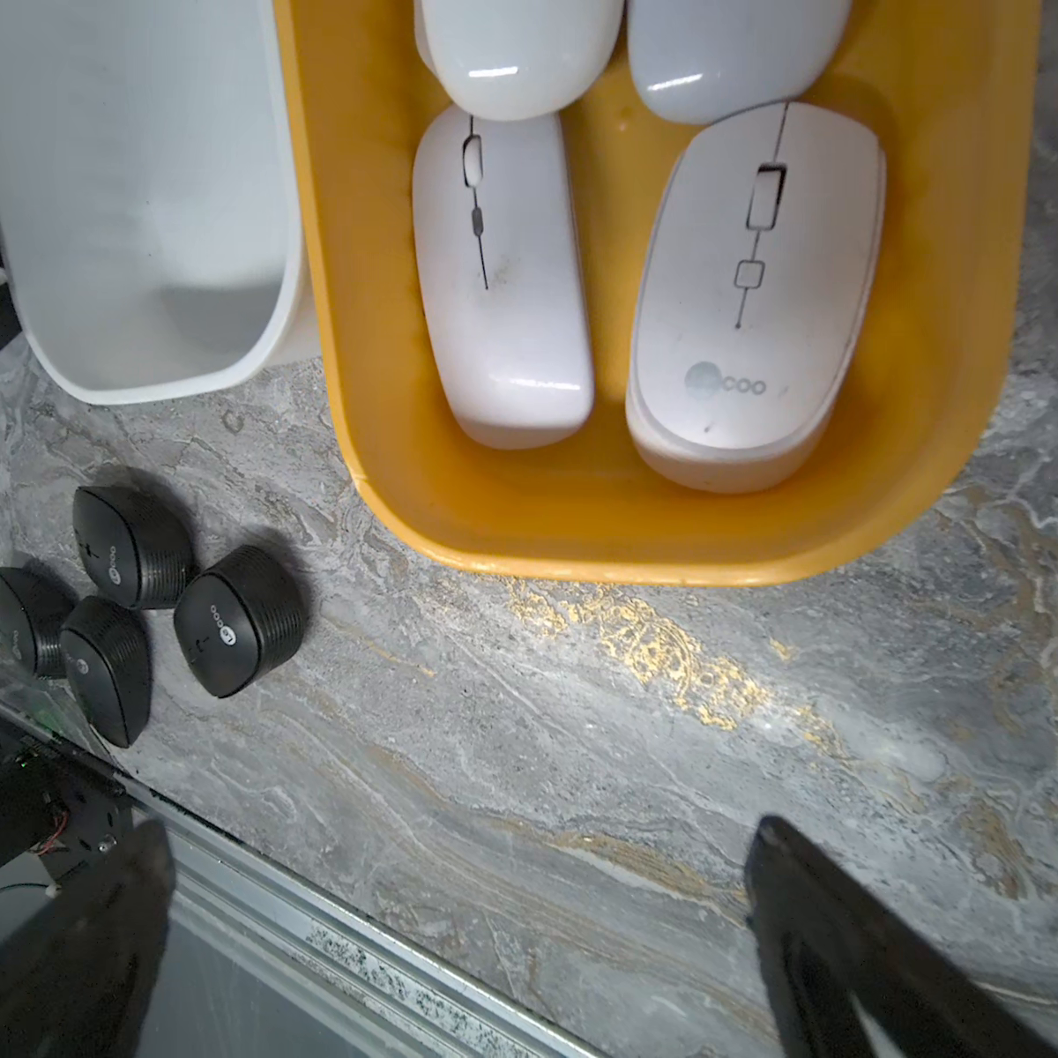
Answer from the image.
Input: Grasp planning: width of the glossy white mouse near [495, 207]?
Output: 53 millimeters
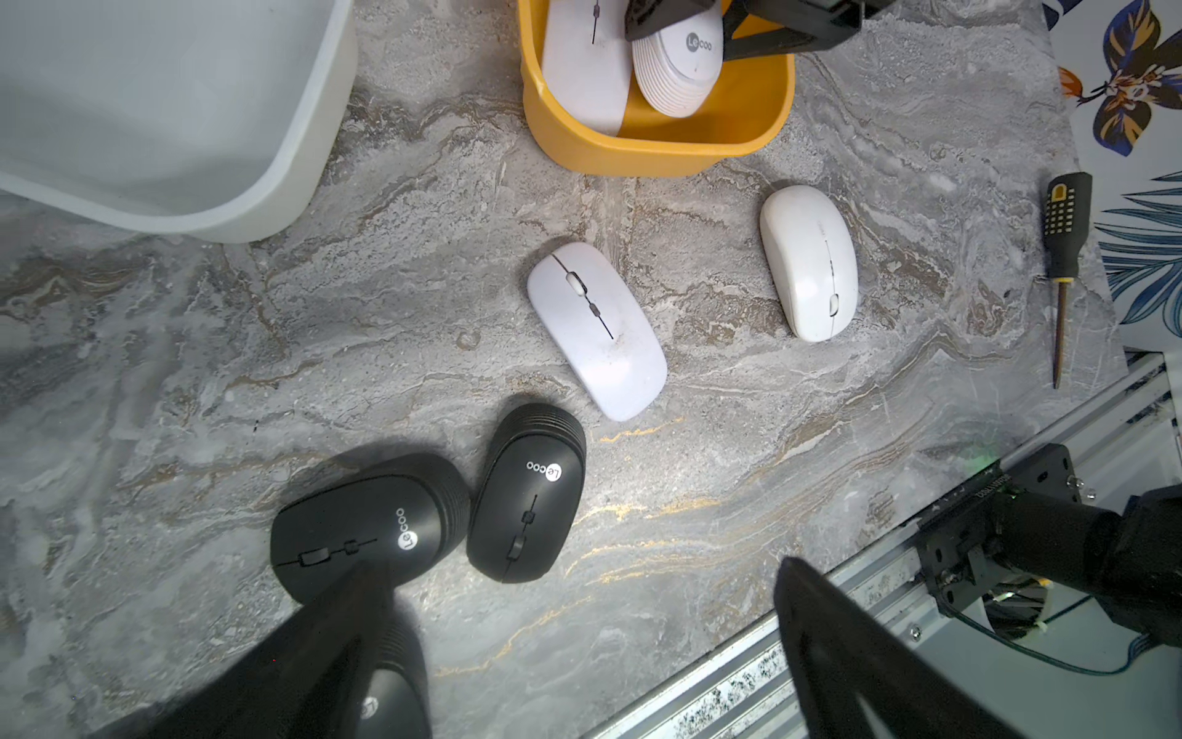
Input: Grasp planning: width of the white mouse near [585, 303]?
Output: 55 millimeters
